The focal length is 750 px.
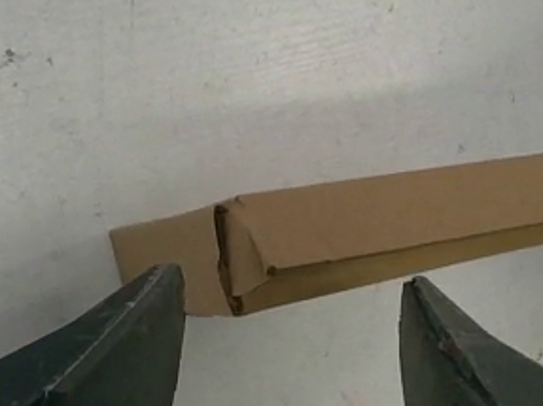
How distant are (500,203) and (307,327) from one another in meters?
0.10

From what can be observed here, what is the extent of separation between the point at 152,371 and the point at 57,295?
0.11 metres

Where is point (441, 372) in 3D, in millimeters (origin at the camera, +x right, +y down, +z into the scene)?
(23, 23, 98)

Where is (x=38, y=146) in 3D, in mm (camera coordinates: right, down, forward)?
(-70, -17, 228)

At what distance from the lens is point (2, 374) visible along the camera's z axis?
0.09 meters

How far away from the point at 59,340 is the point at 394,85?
8.27 inches

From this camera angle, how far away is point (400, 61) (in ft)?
0.95

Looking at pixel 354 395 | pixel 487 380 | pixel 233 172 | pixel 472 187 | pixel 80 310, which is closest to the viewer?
pixel 487 380

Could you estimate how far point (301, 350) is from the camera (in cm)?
26.8

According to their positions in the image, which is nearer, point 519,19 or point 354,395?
point 354,395

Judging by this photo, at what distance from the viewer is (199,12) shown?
9.96 inches

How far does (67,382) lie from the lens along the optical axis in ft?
0.29

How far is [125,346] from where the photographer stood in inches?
4.30

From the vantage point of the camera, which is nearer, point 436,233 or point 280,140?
point 436,233

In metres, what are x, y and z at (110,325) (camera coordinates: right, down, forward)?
(-0.024, 0.018, 0.111)

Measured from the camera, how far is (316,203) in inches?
6.67

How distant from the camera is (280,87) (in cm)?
26.7

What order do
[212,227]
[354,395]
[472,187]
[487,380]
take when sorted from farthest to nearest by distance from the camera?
[354,395]
[472,187]
[212,227]
[487,380]

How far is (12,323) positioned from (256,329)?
80 mm

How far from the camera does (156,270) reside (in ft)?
0.47

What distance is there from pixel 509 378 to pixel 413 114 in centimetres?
21.4

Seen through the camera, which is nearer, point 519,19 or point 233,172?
point 233,172

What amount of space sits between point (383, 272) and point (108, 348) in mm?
87
